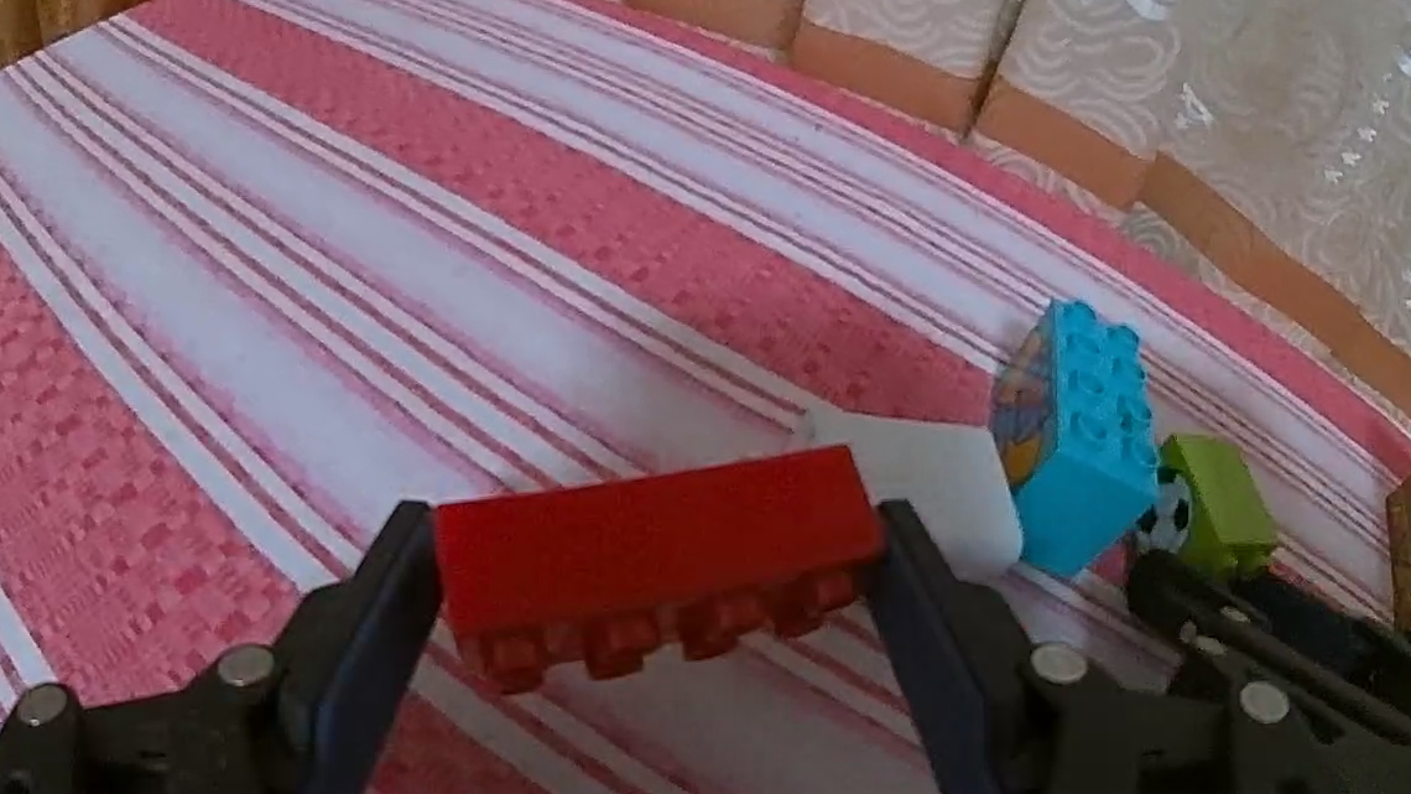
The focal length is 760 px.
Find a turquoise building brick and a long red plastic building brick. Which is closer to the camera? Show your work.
Turquoise building brick: pixel (1068, 410), depth ≈ 15.8 cm
Long red plastic building brick: pixel (697, 560), depth ≈ 9.8 cm
Depths: 9.8 < 15.8
Closer to the camera: long red plastic building brick
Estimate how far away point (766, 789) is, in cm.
12.2
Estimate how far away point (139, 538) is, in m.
0.128
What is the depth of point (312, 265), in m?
0.197
